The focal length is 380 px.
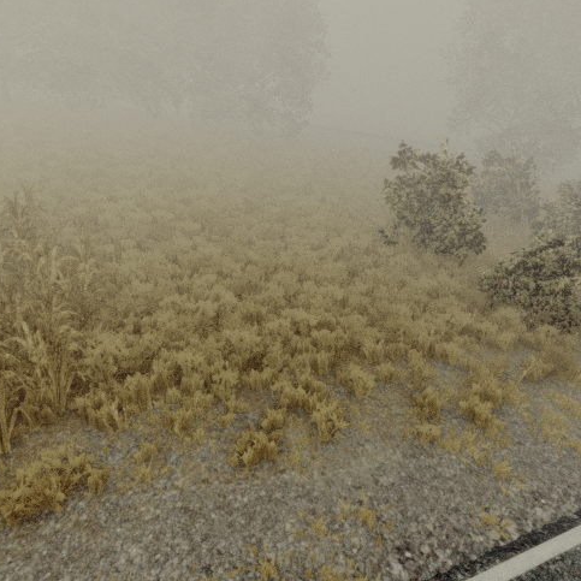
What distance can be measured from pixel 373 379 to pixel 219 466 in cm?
287

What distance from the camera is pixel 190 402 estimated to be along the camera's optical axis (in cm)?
603

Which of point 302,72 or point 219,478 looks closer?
point 219,478

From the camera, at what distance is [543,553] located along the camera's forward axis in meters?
4.57

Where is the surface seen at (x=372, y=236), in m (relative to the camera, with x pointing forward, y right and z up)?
(13.73, 2.99, 1.99)

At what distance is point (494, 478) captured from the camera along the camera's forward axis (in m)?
5.61

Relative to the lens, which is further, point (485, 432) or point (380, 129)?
point (380, 129)

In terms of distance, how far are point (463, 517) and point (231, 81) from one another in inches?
1208

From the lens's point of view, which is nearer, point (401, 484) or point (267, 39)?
point (401, 484)

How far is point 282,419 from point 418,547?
7.67 ft

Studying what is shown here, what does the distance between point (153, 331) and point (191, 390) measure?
1.53 m

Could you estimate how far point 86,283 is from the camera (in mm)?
7786

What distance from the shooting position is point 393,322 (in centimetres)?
836

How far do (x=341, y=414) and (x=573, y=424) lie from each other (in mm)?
4454

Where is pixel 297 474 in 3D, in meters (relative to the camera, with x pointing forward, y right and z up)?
(5.29, 0.11, -2.46)

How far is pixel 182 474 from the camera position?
16.7ft

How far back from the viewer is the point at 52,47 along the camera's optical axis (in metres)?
24.2

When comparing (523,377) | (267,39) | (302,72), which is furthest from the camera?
(302,72)

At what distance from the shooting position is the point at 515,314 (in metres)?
9.48

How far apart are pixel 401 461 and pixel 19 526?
15.3 feet

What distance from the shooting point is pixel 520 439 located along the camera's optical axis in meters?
6.34

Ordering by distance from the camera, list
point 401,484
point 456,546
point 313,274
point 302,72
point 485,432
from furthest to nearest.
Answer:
1. point 302,72
2. point 313,274
3. point 485,432
4. point 401,484
5. point 456,546
